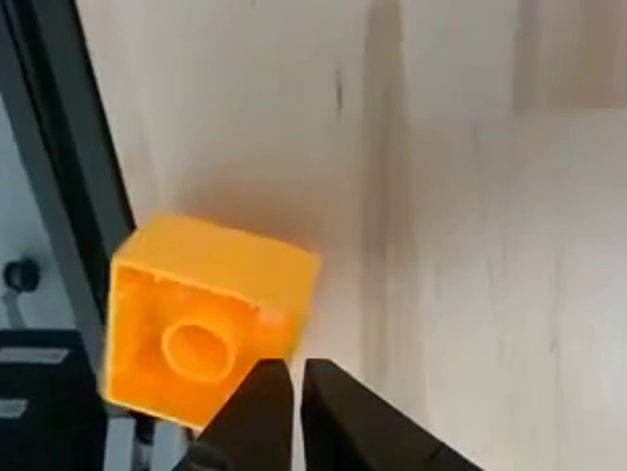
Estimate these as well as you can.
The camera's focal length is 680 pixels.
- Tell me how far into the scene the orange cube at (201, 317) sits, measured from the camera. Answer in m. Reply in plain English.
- From the viewpoint of this photo, the orange cube at (201, 317) is 0.114 meters away.
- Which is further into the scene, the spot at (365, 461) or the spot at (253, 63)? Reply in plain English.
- Of the spot at (365, 461) and the spot at (253, 63), the one farther from the camera is the spot at (253, 63).
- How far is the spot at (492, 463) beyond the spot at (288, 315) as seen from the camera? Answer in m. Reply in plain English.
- Measured from the camera, the spot at (492, 463) sits behind the spot at (288, 315) by 0.036 meters.
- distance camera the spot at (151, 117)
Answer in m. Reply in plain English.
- The spot at (151, 117) lies at roughly 0.123 meters from the camera.
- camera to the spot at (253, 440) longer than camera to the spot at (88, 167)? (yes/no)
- no
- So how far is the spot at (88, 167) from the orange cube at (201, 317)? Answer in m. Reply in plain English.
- Measured point to point, the spot at (88, 167) and the orange cube at (201, 317) are 0.040 meters apart.
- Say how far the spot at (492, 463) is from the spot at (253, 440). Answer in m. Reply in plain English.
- The estimated distance from the spot at (253, 440) to the spot at (492, 463) is 0.087 meters.
